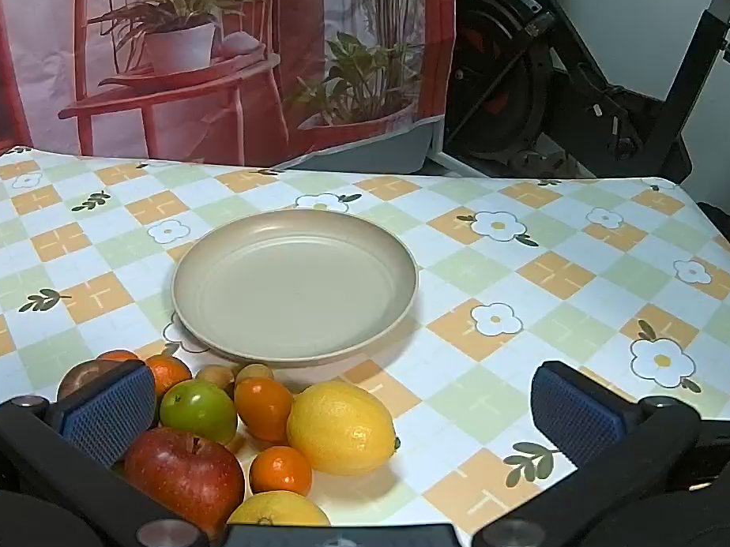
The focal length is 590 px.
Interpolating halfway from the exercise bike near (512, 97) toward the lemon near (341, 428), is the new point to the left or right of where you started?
Left.
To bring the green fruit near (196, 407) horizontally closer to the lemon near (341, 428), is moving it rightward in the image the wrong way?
No.
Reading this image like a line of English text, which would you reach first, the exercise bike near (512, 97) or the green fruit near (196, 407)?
The green fruit.
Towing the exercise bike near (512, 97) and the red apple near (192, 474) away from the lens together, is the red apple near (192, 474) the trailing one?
Yes.
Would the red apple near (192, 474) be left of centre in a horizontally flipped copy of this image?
No.
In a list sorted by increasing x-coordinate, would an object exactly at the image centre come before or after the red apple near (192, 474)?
After.
